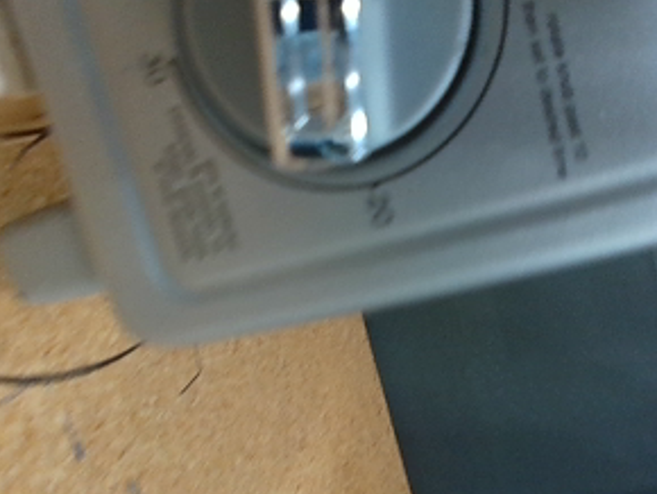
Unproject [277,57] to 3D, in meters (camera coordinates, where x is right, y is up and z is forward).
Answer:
(-0.005, 0.019, 0.070)

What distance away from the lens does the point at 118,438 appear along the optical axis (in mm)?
215

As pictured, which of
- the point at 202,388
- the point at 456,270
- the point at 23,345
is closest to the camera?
the point at 456,270

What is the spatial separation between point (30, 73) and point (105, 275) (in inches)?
1.25

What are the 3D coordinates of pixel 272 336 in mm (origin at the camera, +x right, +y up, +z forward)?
(-27, -44, 340)

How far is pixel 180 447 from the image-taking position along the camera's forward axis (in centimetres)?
24.5

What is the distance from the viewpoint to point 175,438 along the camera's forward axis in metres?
0.244

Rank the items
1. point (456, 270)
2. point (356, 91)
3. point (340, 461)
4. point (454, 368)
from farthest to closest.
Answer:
point (454, 368) → point (340, 461) → point (456, 270) → point (356, 91)

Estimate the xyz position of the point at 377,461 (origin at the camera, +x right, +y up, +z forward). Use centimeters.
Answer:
(3.2, -14.2, 46.0)

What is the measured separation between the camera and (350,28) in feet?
0.229

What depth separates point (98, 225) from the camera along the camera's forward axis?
100mm

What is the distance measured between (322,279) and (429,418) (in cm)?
43.5

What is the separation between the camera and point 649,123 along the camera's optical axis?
0.085 m

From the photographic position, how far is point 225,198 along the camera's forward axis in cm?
9.5

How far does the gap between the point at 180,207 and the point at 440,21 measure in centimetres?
4.2

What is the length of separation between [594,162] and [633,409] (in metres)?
0.428

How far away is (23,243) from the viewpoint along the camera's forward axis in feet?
0.407

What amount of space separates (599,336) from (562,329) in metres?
0.023

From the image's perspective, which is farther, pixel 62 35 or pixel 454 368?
pixel 454 368

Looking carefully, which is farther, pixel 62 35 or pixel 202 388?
pixel 202 388

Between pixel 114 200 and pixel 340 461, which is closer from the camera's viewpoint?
pixel 114 200

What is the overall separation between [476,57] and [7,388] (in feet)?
0.485

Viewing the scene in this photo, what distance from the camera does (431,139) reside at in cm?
8.9
